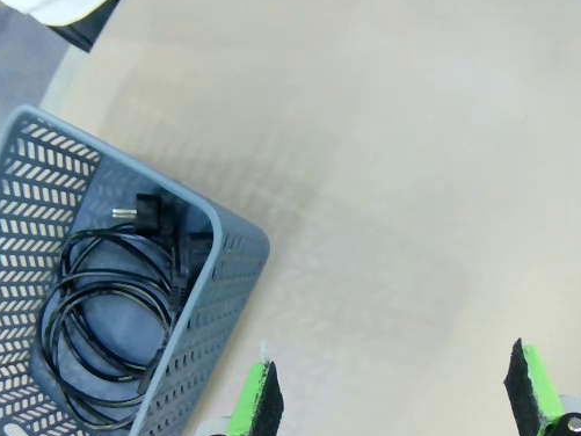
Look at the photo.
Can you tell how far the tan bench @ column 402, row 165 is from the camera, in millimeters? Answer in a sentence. Seen from the camera, the tan bench @ column 402, row 165 lies at a depth of 330 mm.
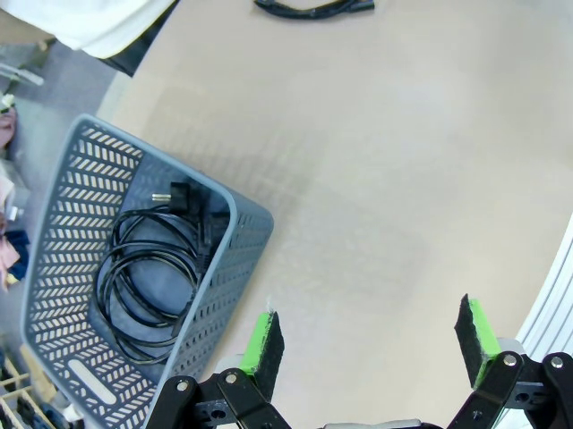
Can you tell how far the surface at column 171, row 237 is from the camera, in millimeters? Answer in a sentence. Seen from the camera, the surface at column 171, row 237 lies at a depth of 377 mm.
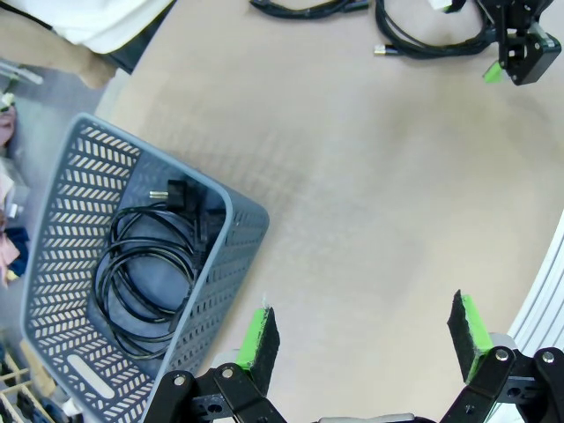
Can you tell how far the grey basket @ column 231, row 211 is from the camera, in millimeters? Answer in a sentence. Seen from the camera, the grey basket @ column 231, row 211 lies at a depth of 225 mm.
